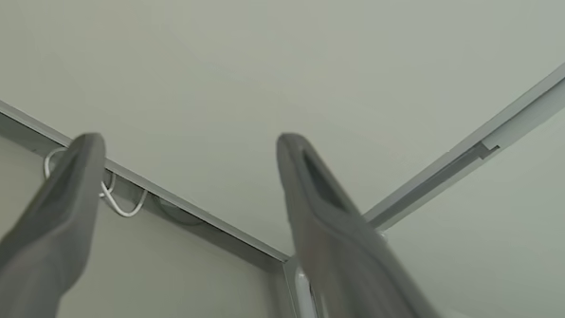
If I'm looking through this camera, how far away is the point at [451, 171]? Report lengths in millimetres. 892 mm
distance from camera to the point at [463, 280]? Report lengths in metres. 1.097 m
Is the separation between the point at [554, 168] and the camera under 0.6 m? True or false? false
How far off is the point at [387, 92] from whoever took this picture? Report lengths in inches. 29.8 in
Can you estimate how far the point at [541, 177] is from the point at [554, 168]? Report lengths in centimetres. 2.5 cm
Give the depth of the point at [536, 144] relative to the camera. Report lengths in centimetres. 86.7 cm
